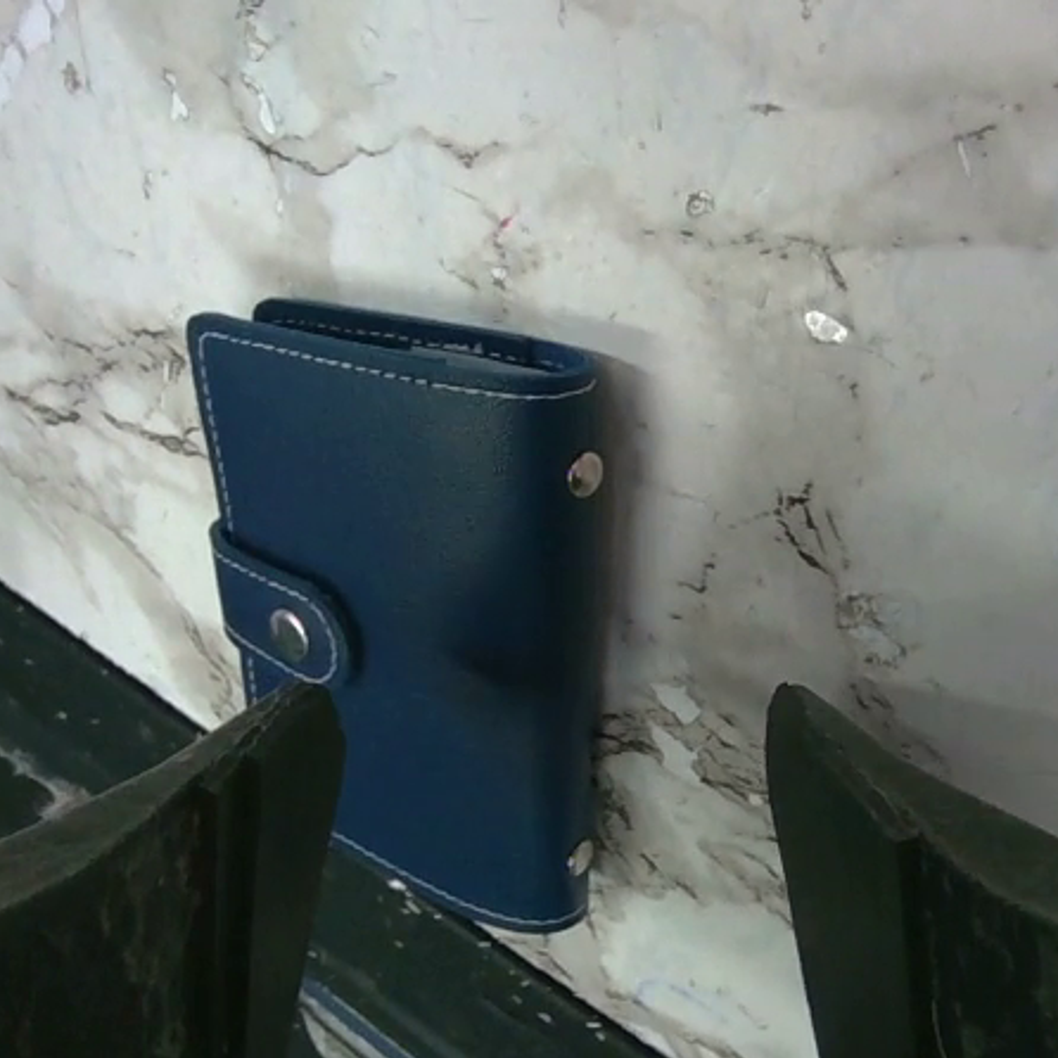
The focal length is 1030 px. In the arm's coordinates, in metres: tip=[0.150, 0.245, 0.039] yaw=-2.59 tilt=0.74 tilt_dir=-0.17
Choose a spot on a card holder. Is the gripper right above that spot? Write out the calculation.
Card holder: pixel (406, 534)
Where the gripper would land: (646, 636)
Error right in the picture ≈ -0.032 m
Error up in the picture ≈ 0.019 m
Picture right, in the arm's axes = (cos(yaw), sin(yaw)) = (cos(-2.59), sin(-2.59)) = (-0.852, -0.524)
Picture up, in the arm's axes = (-sin(yaw), cos(yaw)) = (0.524, -0.852)
Move = error right * picture right + error up * picture up = -0.032 * (-0.852, -0.524) + 0.019 * (0.524, -0.852) = (0.037, 0.001) m
New position = tip + move = (0.150, 0.245) + (0.037, 0.001) = (0.187, 0.246) m
Length of the move = sqrt(0.037^2 + 0.001^2) = 0.037 m
Lined up (within 0.02 m)? 0.037 >= 0.02, so no
